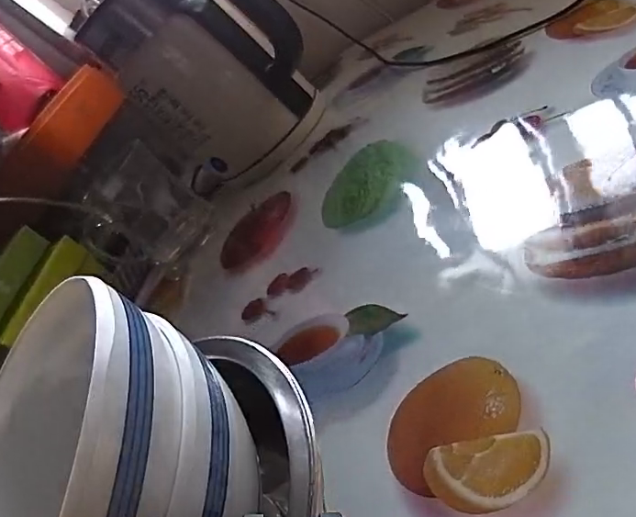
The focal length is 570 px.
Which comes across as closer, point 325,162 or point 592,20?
point 592,20

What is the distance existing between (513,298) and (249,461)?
0.545 ft

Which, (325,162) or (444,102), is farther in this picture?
(325,162)

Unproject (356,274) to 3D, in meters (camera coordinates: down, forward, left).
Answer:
(0.009, 0.343, -0.023)

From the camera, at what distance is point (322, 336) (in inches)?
12.81

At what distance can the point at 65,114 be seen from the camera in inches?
25.35

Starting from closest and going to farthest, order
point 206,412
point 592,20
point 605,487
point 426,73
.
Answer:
point 206,412 < point 605,487 < point 592,20 < point 426,73

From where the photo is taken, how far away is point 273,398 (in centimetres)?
14.2

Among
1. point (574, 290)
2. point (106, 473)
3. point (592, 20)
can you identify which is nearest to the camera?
point (106, 473)

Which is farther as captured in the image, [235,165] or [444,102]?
[235,165]

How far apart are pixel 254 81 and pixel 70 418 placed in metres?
0.428

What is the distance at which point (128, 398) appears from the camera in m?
0.099

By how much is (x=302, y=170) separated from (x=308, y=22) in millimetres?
261

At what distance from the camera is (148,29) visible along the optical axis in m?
0.485

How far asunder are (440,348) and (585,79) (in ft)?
0.664

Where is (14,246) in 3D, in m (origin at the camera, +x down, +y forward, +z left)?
(-0.027, 0.571, 0.338)

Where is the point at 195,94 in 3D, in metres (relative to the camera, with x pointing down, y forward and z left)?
(-0.159, 0.510, 0.111)

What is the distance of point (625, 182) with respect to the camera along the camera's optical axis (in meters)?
0.245

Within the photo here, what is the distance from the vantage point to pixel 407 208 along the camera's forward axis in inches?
13.86

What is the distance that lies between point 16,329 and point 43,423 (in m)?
0.441

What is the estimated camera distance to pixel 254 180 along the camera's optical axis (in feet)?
1.853

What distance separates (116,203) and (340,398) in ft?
1.092

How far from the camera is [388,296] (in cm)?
30.9
